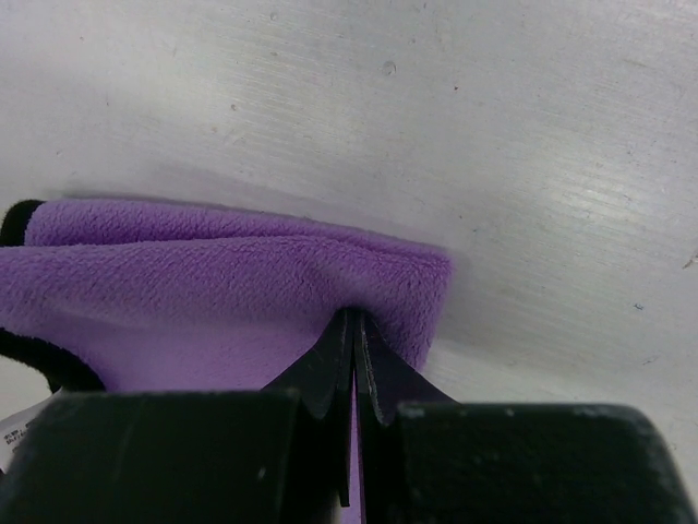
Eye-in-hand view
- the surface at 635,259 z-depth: 12.0 cm.
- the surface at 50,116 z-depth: 14.3 cm.
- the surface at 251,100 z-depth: 12.3 cm.
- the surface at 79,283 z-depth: 12.8 cm.
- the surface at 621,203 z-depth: 11.3 cm.
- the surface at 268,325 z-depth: 14.5 cm.
